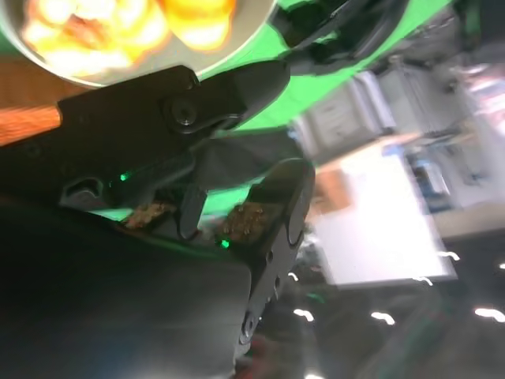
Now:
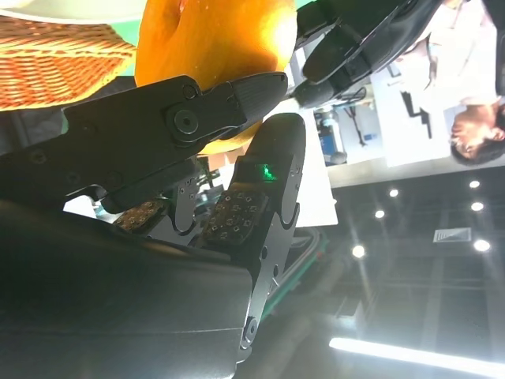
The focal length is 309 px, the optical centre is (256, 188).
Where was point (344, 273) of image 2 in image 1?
[469, 341]
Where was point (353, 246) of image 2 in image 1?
[476, 307]
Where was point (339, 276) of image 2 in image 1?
[463, 344]
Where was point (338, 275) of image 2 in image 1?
[462, 343]
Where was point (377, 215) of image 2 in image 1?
[502, 266]
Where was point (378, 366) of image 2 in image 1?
out of view
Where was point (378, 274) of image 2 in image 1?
out of view
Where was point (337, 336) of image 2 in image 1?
out of view
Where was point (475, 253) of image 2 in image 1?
out of view
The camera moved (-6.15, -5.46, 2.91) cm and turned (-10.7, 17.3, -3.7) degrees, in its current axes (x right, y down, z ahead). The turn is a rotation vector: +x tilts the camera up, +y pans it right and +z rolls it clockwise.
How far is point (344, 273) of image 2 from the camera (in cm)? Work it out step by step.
Same point in image 1: (469, 341)
Lens distortion: small
Corrected for the turn = (469, 341) rotated by (10.7, -17.3, 3.7) degrees = (337, 268)
Parallax in x = 337 - 344 = -7 px, too small to triangulate
Depth by eye ~ 430.5 cm
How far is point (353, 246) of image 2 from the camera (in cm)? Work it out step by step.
Same point in image 1: (476, 307)
Lens distortion: small
Corrected for the turn = (476, 307) rotated by (10.7, -17.3, 3.7) degrees = (346, 241)
Parallax in x = 346 - 353 = -7 px, too small to triangulate
Depth by eye ~ 476.2 cm
